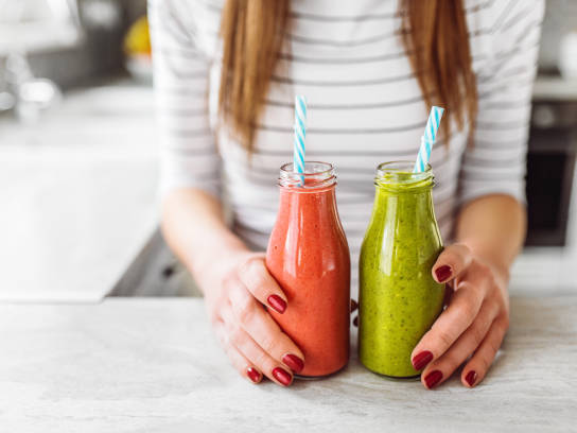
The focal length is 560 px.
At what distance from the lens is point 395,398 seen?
1.66 feet

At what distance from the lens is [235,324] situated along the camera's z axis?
1.77ft

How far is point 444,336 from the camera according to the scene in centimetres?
50

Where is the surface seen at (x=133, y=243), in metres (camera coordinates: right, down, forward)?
(-0.26, 0.05, 0.94)

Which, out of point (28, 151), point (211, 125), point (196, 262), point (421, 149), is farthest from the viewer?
point (28, 151)

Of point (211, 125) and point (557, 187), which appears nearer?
point (211, 125)

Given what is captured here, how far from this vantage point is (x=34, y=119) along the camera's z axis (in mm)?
1708

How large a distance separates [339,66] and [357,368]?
44 centimetres

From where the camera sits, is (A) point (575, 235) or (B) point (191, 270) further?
(A) point (575, 235)

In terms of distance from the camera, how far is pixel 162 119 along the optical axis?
2.87ft

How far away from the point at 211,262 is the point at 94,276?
0.23 m

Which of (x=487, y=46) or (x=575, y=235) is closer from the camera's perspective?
(x=487, y=46)

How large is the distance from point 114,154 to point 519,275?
5.75ft

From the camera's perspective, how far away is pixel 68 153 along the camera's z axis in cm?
142

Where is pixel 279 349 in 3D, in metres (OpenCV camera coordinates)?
(-0.01, 0.12, 0.51)

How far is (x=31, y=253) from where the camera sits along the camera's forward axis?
2.91 feet

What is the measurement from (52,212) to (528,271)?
1.97 metres

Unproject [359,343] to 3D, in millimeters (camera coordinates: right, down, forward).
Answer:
(69, 124, 550)

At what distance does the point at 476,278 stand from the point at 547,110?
75.6 inches

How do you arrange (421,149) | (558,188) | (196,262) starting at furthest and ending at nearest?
(558,188) → (196,262) → (421,149)

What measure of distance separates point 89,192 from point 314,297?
81 cm

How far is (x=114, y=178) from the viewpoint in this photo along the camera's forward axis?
127 centimetres

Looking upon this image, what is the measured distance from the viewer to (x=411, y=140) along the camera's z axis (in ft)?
2.68
